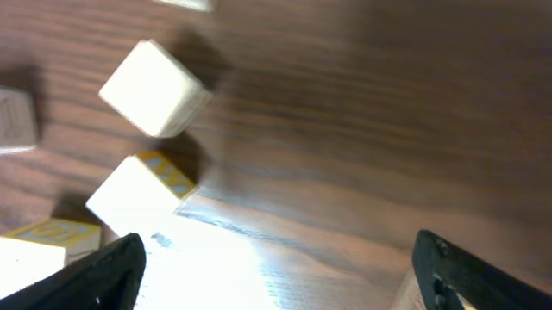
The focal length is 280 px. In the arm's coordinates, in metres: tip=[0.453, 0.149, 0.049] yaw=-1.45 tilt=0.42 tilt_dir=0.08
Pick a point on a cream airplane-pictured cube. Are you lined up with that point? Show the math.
Cream airplane-pictured cube: at (152, 89)
Where the gripper would land: (272, 216)
Offset right in the picture ≈ -0.050 m
Offset up in the picture ≈ 0.061 m
Picture right, in the arm's axes = (cos(yaw), sin(yaw)) = (cos(-1.45), sin(-1.45)) = (0.121, -0.993)
Picture up, in the arm's axes = (-sin(yaw), cos(yaw)) = (0.993, 0.121)
Move = offset right × picture right + offset up × picture up = -0.050 × (0.121, -0.993) + 0.061 × (0.993, 0.121) = (0.055, 0.057) m
Goal = tip + move = (0.453, 0.149) + (0.055, 0.057) = (0.508, 0.206) m
Distance to move = √(0.055² + 0.057²) = 0.079 m
Lined up (within 0.02 m)? 0.079 ≥ 0.02, so no
